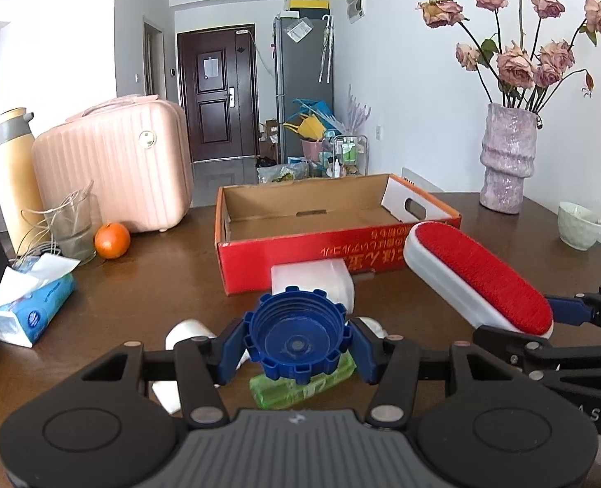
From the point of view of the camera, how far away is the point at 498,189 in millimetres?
574

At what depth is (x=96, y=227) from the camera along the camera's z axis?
18.19 inches

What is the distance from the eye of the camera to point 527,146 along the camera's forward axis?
495 mm

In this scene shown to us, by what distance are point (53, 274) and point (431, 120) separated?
55.87 inches

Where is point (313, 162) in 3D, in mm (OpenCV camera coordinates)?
(112, -717, 2636)

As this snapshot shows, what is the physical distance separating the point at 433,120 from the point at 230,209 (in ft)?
3.583

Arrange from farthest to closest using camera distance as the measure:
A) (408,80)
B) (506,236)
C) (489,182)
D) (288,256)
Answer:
(408,80), (489,182), (506,236), (288,256)

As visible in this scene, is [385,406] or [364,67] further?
[364,67]

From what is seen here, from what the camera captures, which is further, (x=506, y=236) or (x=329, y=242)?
(x=506, y=236)

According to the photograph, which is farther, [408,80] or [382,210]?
[408,80]

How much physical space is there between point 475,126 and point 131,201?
108.6 cm

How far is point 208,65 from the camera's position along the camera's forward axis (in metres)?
3.869

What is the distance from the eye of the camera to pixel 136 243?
49.1 centimetres

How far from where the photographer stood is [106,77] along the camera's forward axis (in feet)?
6.431

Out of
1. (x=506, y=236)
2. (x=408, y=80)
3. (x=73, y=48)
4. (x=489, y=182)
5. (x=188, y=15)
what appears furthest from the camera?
(x=188, y=15)

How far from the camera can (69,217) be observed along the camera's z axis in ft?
1.336

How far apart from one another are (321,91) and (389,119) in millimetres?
1390

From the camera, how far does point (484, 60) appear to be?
1.395 ft

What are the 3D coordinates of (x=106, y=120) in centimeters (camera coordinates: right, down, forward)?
(-31.4, -20.3, 40.0)

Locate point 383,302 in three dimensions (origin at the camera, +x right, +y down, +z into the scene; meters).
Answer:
(0.096, 0.067, 0.342)

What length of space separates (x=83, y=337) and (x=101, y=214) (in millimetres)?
272

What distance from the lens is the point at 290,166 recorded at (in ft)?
9.206

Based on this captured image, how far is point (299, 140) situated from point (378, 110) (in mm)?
1211
